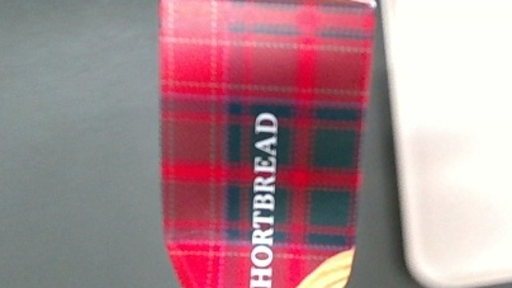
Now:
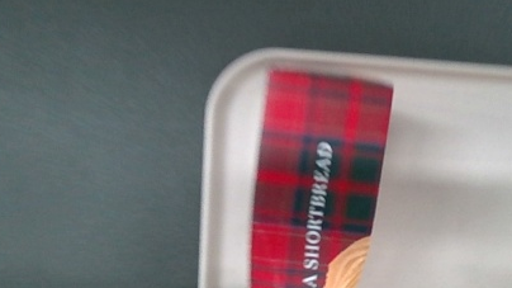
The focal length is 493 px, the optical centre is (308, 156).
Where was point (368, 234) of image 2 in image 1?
moved
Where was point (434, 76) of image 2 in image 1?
out of view
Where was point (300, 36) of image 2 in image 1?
out of view
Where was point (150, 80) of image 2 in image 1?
out of view
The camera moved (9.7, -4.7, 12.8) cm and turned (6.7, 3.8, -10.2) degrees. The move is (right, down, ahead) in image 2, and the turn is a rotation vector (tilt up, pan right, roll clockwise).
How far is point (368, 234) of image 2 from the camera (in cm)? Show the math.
In image 1: it moved, so can't triangulate
Depth by eye ≈ 15.3 cm
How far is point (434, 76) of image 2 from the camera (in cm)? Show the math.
In image 1: out of view, so can't triangulate
Depth by eye ≈ 26.0 cm
